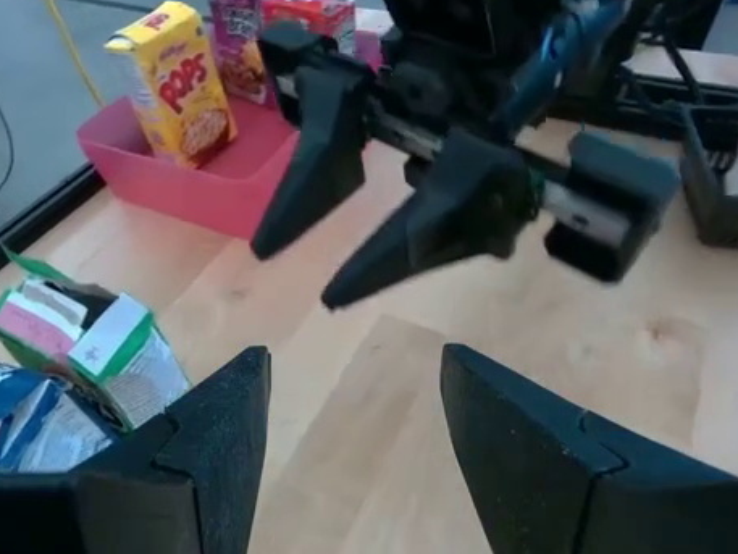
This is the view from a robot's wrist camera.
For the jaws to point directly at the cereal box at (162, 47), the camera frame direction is up.
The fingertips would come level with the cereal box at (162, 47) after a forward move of 0.348 m.
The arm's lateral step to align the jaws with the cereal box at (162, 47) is 0.124 m to the left.
